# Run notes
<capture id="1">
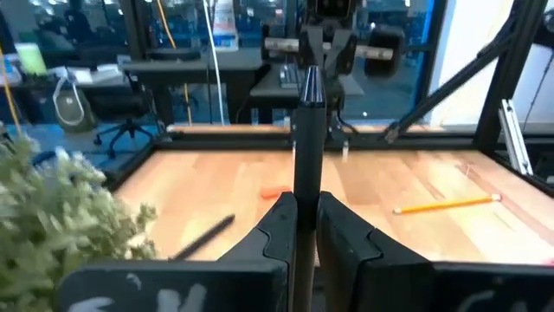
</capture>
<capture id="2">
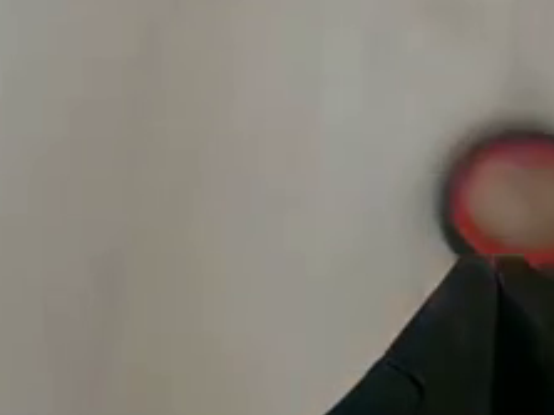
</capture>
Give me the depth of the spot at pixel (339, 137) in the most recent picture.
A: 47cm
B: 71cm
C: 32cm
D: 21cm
D: 21cm
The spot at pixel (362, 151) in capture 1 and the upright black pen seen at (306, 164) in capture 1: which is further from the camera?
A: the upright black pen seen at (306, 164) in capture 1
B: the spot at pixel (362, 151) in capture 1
B: the spot at pixel (362, 151) in capture 1
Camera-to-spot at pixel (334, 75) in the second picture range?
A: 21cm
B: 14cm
A: 21cm
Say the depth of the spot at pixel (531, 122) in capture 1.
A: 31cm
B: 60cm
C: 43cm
B: 60cm
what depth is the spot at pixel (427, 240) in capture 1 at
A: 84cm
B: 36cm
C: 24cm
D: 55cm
B: 36cm
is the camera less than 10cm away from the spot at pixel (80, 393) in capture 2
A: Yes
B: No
B: No
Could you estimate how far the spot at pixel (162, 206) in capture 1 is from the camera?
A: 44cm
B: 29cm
A: 44cm
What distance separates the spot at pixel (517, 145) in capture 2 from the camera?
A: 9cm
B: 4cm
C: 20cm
C: 20cm
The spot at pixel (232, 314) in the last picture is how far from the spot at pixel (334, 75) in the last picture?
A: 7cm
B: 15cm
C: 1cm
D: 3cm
A: 7cm
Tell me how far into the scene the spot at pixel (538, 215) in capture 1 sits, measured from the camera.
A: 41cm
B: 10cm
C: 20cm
A: 41cm
